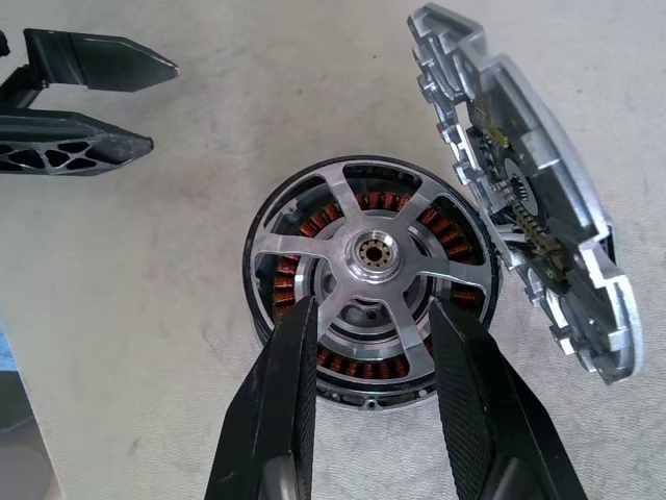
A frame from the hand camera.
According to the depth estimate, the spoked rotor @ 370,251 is 12.6 centimetres from the camera.
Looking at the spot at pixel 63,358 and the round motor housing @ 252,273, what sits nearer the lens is the round motor housing @ 252,273.
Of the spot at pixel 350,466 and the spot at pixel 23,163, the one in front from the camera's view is the spot at pixel 350,466.
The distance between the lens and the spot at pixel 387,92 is 22.3 centimetres.
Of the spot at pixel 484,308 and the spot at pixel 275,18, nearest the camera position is the spot at pixel 484,308.
